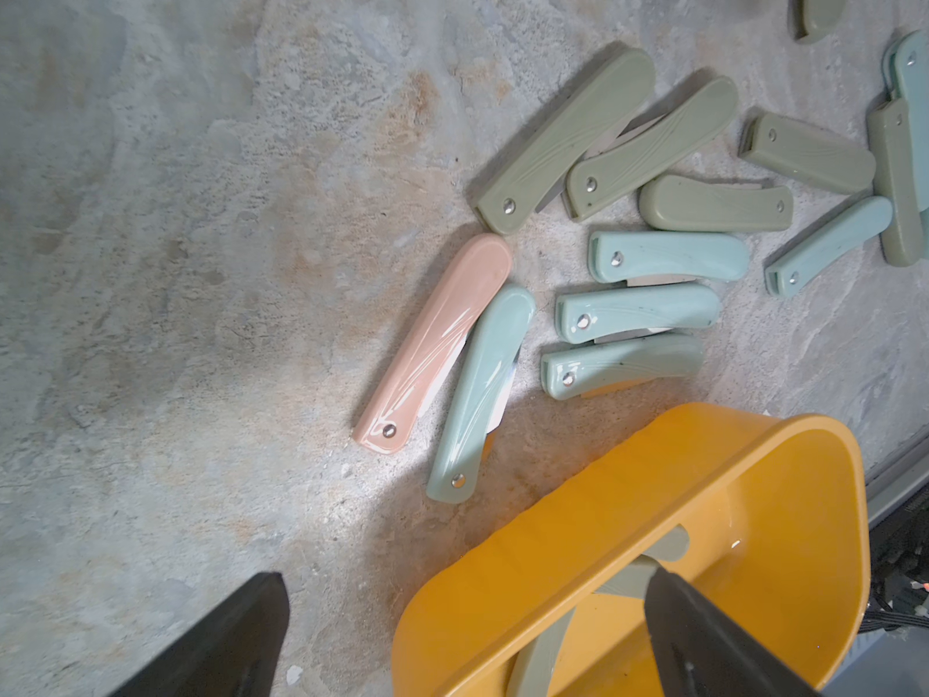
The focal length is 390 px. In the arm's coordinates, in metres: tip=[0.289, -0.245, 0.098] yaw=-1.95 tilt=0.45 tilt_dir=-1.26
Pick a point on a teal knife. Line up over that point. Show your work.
Teal knife: pixel (501, 327)
Going straight down, the gripper lands at: (402, 451)
Gap right in the picture ≈ 0.041 m
Gap up in the picture ≈ 0.050 m
Picture right, in the arm's axes = (cos(yaw), sin(yaw)) = (cos(-1.95), sin(-1.95)) = (-0.370, -0.929)
Picture up, in the arm's axes = (-sin(yaw), cos(yaw)) = (0.929, -0.370)
Move = gap right × picture right + gap up × picture up = 0.041 × (-0.370, -0.929) + 0.050 × (0.929, -0.370) = (0.031, -0.057) m
Goal = tip + move = (0.289, -0.245) + (0.031, -0.057) = (0.320, -0.302) m
Distance to move = √(0.031² + (-0.057)²) = 0.065 m
Already lined up (within 0.02 m)? 0.065 ≥ 0.02, so no
